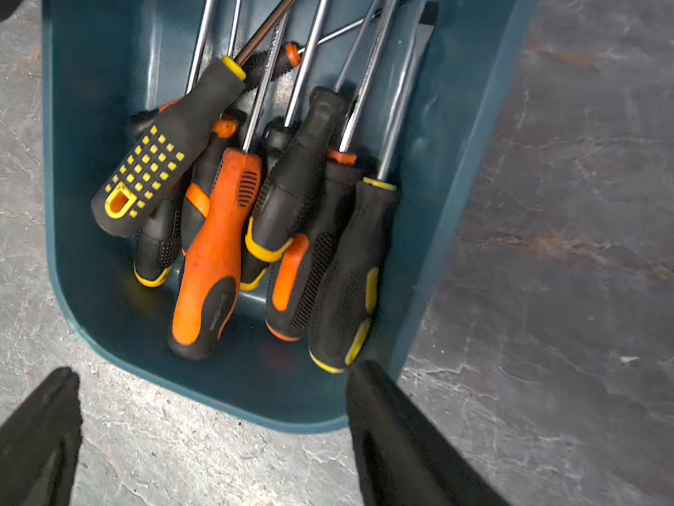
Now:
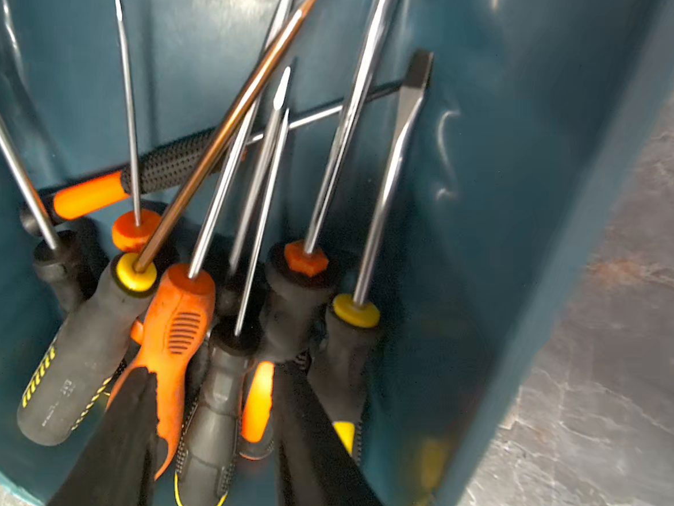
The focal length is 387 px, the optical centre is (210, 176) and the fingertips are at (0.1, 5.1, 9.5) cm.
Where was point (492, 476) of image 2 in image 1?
[444, 412]
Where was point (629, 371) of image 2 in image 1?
[556, 326]
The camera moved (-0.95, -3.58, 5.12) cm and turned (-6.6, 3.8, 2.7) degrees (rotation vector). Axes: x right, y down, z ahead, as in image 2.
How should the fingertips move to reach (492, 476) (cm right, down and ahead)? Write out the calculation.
In image 1: (444, 412)
Lens distortion: small
With the camera's turn undone = (444, 412) rotated by (6.6, -3.8, -2.7) degrees = (407, 338)
Disparity in y = 338 − 476 = -138 px
Pixels from centre = 338 − 176 = 162 px
Depth = (focal length × move down − pixels from centre × move ahead) ÷ disparity = (387 × (-3.58) − 162 × 5.12) ÷ (-138) = (-1385.46 − 829.44) ÷ (-138) = -2214.9 ÷ (-138) = 16.1 cm
Right of the camera ≈ 11.8 cm
Down from the camera ≈ 11.7 cm
Offset = (right, down, depth) − fingertips = (11.8, 11.7, 16.1) − (0.1, 5.1, 9.5) = (11.7, 6.6, 6.6) cm
Between the fingers? no
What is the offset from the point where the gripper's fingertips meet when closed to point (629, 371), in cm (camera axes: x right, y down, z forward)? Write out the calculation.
In image 1: (556, 326)
Lens distortion: small
With the camera's turn undone = (556, 326) rotated by (6.6, -3.8, -2.7) degrees = (507, 256)
Disparity in x = 507 − 629 = -122 px
Pixels from centre = 507 − 210 = 297 px
Depth = (focal length × move right − pixels from centre × move ahead) ÷ disparity = (387 × (-0.95) − 297 × 5.12) ÷ (-122) = (-367.65 − 1520.64) ÷ (-122) = -1888.29 ÷ (-122) = 15.5 cm
Right of the camera ≈ 16.9 cm
Down from the camera ≈ 7.3 cm
Offset = (right, down, depth) − fingertips = (16.9, 7.3, 15.5) − (0.1, 5.1, 9.5) = (16.8, 2.2, 6.0) cm
Between the fingers? no
